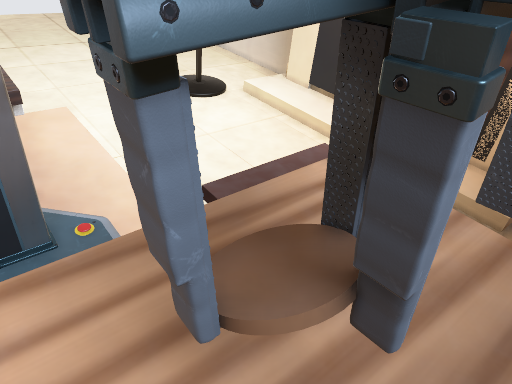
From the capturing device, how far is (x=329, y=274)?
0.584 feet

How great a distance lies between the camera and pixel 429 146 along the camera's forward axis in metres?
0.106

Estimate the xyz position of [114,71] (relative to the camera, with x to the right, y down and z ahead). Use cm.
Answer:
(-3.6, -3.1, 9.5)

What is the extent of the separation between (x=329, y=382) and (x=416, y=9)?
0.782 feet

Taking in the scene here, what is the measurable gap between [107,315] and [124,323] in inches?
0.61

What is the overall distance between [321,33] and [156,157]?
2564 millimetres

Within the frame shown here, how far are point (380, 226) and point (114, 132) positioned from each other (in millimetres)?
2073

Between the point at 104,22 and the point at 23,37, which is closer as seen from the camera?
the point at 104,22

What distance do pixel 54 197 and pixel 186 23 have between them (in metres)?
1.611

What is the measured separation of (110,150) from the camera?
73.19 inches

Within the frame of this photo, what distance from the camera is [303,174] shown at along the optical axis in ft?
1.559

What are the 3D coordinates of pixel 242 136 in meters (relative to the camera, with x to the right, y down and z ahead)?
(-0.077, -0.315, 2.125)

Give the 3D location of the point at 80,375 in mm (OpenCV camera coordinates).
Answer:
(-114, 119, 244)

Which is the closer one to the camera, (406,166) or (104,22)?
(104,22)

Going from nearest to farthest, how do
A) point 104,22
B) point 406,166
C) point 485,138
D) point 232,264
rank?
1. point 104,22
2. point 406,166
3. point 232,264
4. point 485,138

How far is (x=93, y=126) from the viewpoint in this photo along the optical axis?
204.6 cm

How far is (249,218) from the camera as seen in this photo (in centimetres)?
39.3

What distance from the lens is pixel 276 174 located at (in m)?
0.960

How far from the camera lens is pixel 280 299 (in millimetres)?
169

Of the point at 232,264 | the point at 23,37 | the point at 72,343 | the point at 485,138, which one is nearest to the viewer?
the point at 232,264

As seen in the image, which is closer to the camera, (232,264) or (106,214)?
(232,264)

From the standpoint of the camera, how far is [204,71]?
2.985 metres

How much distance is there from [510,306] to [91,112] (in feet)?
7.451
